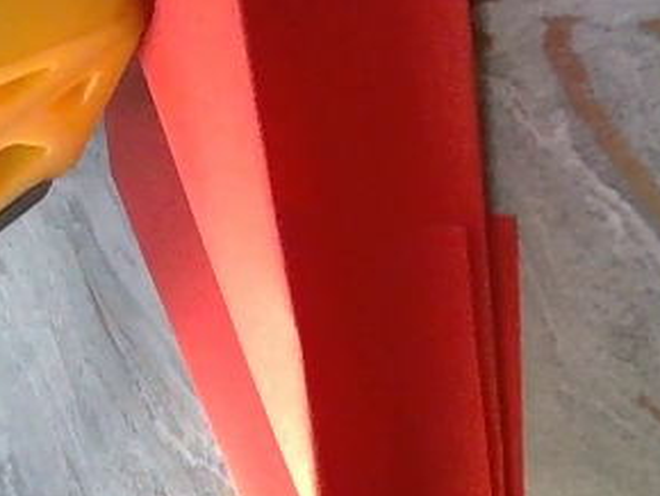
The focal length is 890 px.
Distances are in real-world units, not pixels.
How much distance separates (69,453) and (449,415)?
157mm

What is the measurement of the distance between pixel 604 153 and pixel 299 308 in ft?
0.110

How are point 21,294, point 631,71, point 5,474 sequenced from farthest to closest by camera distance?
point 5,474
point 21,294
point 631,71

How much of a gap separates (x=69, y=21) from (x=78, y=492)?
0.527ft

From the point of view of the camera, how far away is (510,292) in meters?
0.077

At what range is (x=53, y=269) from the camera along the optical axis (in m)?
0.205

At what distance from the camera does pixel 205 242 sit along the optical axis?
0.113 metres

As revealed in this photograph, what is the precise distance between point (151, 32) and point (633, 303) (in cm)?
5.9

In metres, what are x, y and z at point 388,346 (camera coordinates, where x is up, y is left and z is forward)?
(-0.009, -0.005, 0.084)

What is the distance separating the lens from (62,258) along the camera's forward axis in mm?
198

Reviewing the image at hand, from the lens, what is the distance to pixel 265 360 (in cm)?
11.1

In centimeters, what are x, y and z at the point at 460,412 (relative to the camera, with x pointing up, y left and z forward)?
(-1.5, -1.2, 8.2)

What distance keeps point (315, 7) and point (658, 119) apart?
33mm

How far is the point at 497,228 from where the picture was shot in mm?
78

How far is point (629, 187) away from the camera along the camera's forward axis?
0.215 ft

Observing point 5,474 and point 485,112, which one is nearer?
point 485,112

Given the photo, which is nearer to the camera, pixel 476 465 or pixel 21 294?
pixel 476 465

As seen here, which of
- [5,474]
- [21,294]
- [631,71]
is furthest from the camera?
[5,474]

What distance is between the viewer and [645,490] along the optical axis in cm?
6.8

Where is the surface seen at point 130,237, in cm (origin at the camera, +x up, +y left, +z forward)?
(0.2, 3.5, 15.8)

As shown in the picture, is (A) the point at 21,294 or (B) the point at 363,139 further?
(A) the point at 21,294

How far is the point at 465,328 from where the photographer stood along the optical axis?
80mm
